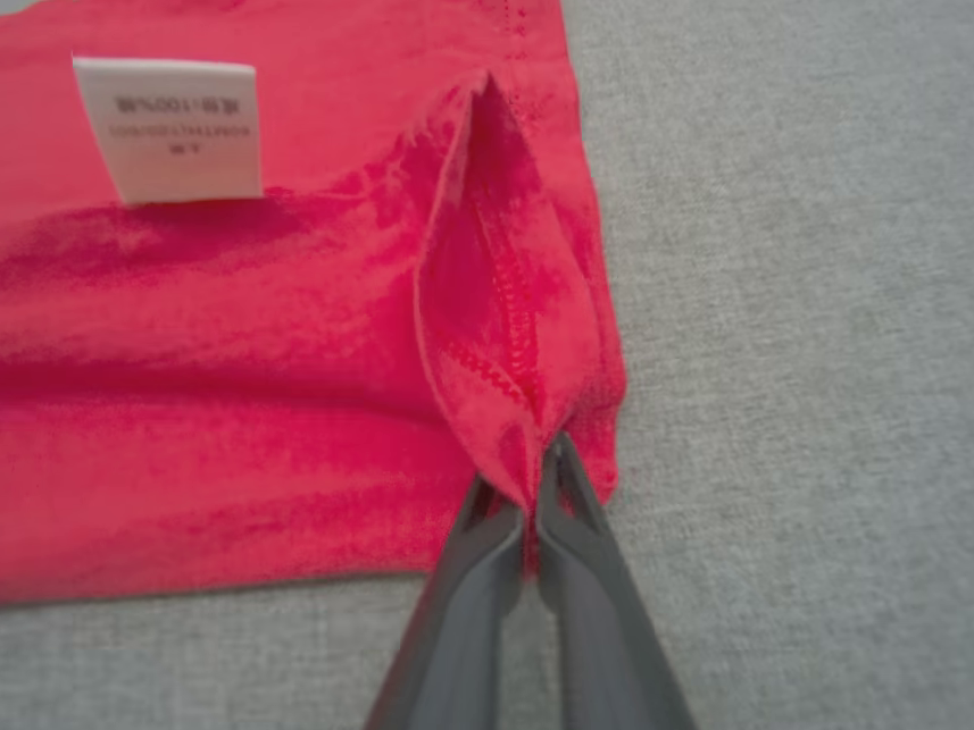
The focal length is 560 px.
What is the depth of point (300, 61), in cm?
16.2
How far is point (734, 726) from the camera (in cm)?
9.1
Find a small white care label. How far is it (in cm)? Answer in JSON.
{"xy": [168, 107], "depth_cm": 11.7}
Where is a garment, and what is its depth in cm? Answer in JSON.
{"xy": [152, 396], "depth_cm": 11.8}
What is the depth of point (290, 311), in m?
0.122
